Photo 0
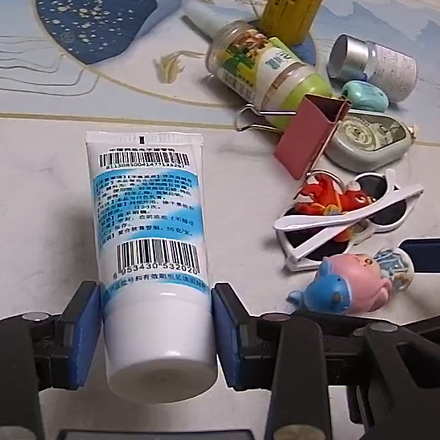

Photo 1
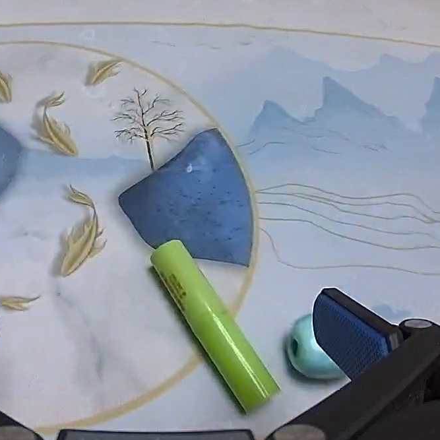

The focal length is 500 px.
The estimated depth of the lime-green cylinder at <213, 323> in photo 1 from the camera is 19.9 centimeters.
